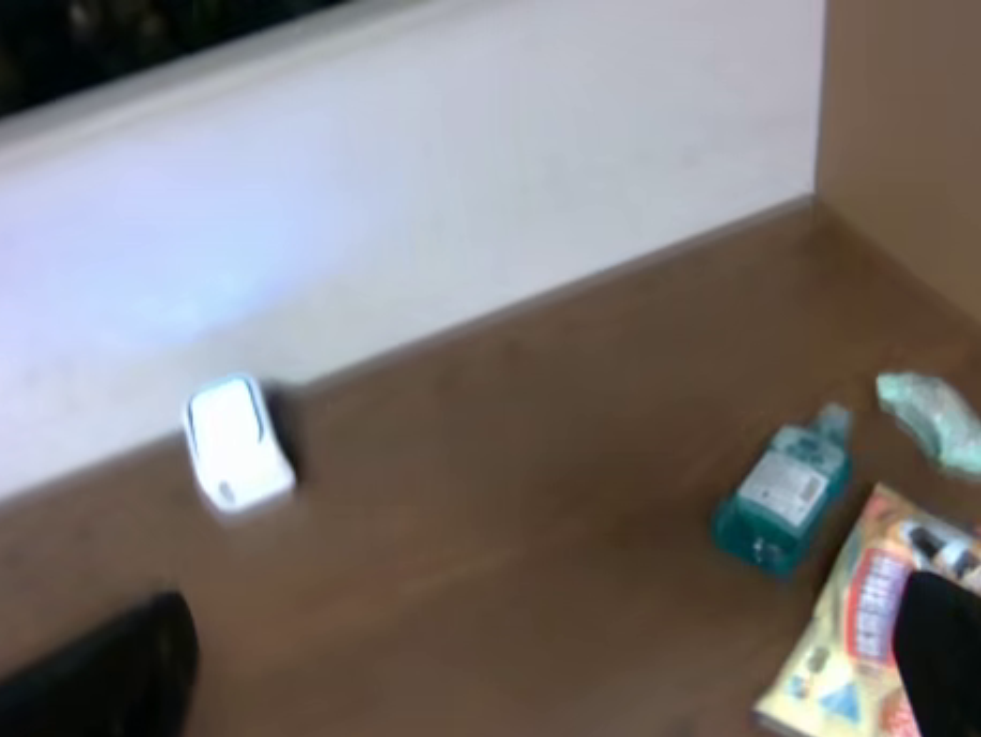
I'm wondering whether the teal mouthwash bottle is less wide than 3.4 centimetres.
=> no
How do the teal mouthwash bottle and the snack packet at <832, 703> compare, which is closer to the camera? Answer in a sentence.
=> The snack packet sits closer.
